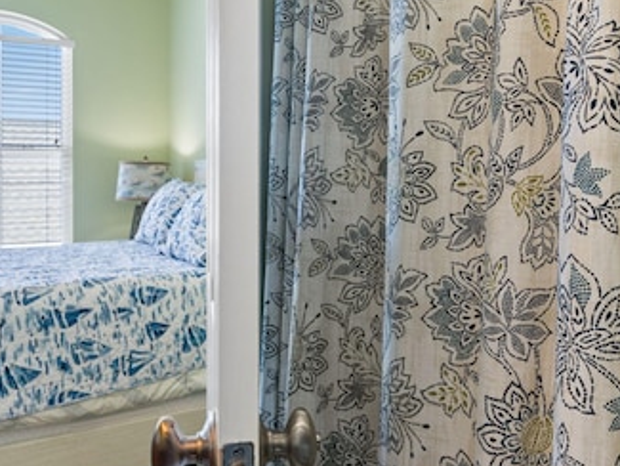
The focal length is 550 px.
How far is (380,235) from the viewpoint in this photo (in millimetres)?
1127

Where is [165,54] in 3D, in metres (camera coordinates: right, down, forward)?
(-1.18, -1.45, 4.30)

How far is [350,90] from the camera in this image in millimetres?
1099

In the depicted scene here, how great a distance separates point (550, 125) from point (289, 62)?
0.60 m

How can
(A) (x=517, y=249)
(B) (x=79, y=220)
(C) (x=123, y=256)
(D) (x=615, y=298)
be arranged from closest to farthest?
(D) (x=615, y=298) < (A) (x=517, y=249) < (C) (x=123, y=256) < (B) (x=79, y=220)

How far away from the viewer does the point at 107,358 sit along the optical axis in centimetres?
206

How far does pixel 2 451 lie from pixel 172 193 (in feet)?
5.72

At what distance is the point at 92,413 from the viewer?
6.74ft

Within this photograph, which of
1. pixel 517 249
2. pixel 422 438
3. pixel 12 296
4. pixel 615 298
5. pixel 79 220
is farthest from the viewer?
pixel 79 220

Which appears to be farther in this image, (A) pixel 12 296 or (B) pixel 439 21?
(A) pixel 12 296

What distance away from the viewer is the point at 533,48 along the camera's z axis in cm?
79

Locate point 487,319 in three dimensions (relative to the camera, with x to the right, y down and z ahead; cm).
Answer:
(26, 12, 85)

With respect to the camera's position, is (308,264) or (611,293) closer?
(611,293)

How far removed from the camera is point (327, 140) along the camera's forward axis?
1.11 m

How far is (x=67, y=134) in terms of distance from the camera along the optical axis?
13.3 feet

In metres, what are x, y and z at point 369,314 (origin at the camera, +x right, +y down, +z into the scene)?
(0.11, 0.16, 1.14)

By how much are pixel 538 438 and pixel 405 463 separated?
239 millimetres

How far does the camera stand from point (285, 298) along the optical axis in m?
1.22

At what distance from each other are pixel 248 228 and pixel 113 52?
4.08 meters

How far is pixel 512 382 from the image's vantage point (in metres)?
0.82

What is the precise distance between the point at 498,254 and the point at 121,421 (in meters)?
1.77

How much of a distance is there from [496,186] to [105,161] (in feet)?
12.7

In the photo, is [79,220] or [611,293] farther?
[79,220]
